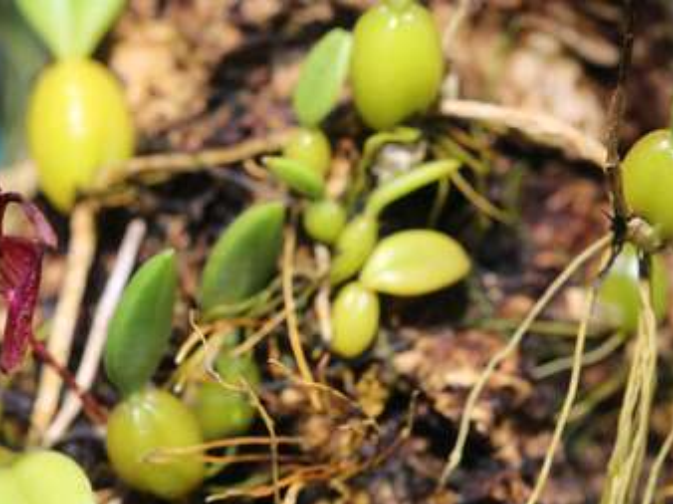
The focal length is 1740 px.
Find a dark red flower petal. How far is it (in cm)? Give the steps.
Position in the image: (18, 295)
Edge pixels: (12, 369), (20, 240)
Size in the image = sqrt((20 - 12)^2 + (369 - 240)^2) = 129 px
True size ≈ 1.1 cm
Depth = focal length * true size / size in the image = 1740 * 1.1 / 129 = 14.8 cm
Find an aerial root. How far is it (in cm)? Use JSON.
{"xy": [552, 445], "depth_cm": 15.3}
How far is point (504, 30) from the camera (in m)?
0.18
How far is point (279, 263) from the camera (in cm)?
16.7
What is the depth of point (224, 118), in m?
0.18
